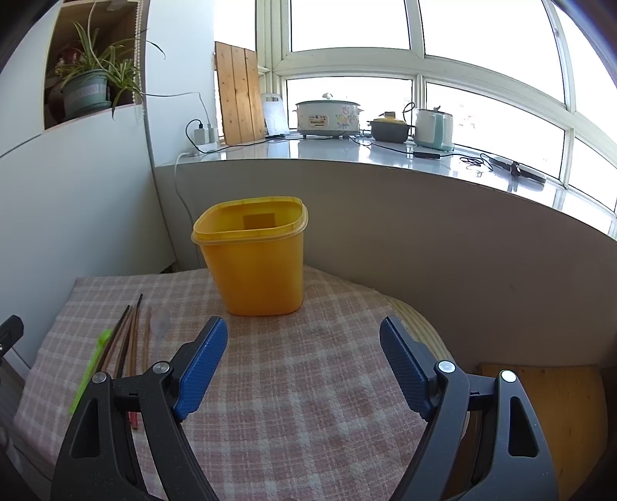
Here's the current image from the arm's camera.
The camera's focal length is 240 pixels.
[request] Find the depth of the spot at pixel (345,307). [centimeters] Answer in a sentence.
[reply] The spot at pixel (345,307) appears at a camera distance of 33.1 cm.
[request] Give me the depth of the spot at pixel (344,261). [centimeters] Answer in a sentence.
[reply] Seen from the camera, the spot at pixel (344,261) lies at a depth of 45.2 cm.
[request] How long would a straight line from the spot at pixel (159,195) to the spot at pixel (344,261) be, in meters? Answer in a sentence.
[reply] The Euclidean distance from the spot at pixel (159,195) to the spot at pixel (344,261) measures 0.548 m.
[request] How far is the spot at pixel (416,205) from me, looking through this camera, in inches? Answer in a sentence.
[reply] The spot at pixel (416,205) appears at a camera distance of 13.7 in.
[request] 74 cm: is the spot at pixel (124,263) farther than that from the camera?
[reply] Nope
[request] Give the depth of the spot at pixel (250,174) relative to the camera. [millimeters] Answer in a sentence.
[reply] Looking through the camera, the spot at pixel (250,174) is about 440 mm away.
